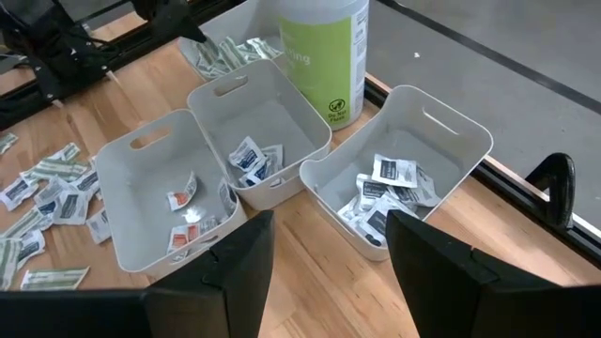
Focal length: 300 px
From the fingertips, the distance to the dark printed label seen at column 389, row 165 comes to 311 millimetres.
